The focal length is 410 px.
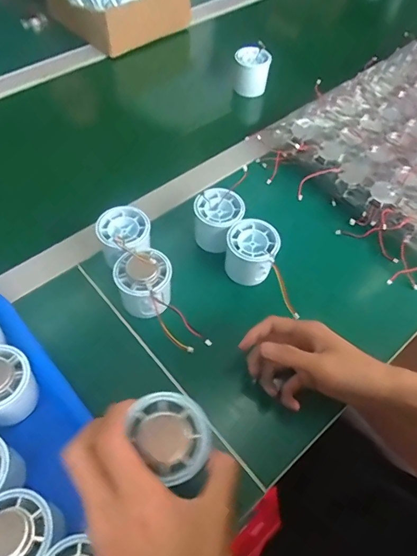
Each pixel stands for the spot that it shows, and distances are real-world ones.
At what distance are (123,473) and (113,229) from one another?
0.876ft

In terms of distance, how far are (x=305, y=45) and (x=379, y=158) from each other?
2.306 ft

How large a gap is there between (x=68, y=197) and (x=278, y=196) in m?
0.411

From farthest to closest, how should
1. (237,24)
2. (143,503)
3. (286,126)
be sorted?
(237,24) > (286,126) > (143,503)

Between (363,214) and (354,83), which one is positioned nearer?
(363,214)

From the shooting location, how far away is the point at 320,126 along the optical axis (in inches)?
21.05

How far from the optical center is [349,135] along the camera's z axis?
0.530 m

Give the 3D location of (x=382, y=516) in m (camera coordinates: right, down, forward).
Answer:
(0.188, 0.257, 0.443)

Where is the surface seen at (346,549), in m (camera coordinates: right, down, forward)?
(0.150, 0.294, 0.445)

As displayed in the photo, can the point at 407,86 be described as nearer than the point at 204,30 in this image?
Yes

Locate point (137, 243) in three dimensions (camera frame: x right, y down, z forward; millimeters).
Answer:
(-72, -35, 418)

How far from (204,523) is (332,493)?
299 millimetres

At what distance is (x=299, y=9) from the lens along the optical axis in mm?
1011

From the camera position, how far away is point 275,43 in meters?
1.118

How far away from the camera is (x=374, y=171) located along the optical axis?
0.497 metres

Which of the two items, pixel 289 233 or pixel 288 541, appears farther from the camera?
pixel 289 233

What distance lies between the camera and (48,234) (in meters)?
0.756

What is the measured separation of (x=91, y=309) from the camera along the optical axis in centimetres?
43.3

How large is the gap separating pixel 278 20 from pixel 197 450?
1136mm

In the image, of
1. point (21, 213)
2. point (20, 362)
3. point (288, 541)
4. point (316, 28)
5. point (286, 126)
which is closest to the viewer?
point (20, 362)

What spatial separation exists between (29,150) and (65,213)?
12.8 centimetres

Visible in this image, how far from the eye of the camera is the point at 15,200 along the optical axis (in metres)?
0.714

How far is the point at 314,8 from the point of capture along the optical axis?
0.979 meters
